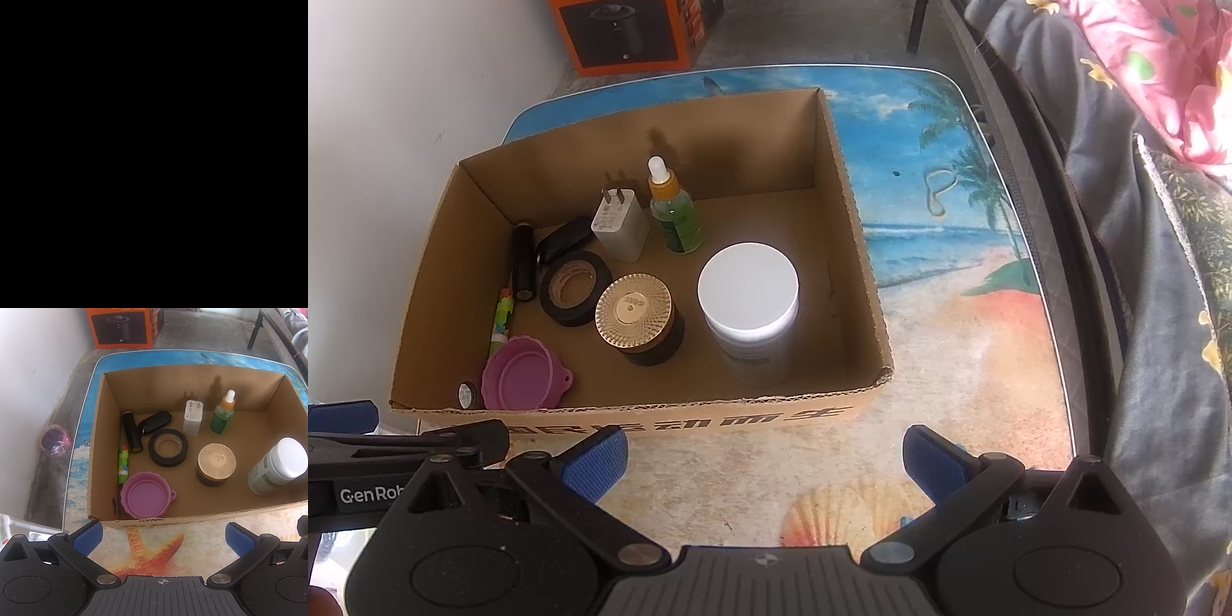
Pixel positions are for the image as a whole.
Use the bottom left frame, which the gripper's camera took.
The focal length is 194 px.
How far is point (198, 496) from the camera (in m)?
0.289
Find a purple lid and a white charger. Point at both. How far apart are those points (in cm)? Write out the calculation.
Purple lid: pixel (146, 495), depth ≈ 28.2 cm
White charger: pixel (193, 417), depth ≈ 28.2 cm
Difference in the image plane ≈ 13.7 cm
Depth difference = 28.2 − 28.2 = 0.0 cm
Total distance = √(difference in the image plane² + depth difference²) = √(13.7² + 0.0²) = 13.7 cm
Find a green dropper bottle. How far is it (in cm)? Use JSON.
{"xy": [222, 413], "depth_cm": 27.3}
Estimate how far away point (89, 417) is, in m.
0.345
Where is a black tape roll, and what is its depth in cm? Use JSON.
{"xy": [168, 447], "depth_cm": 31.4}
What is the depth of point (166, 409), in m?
0.331
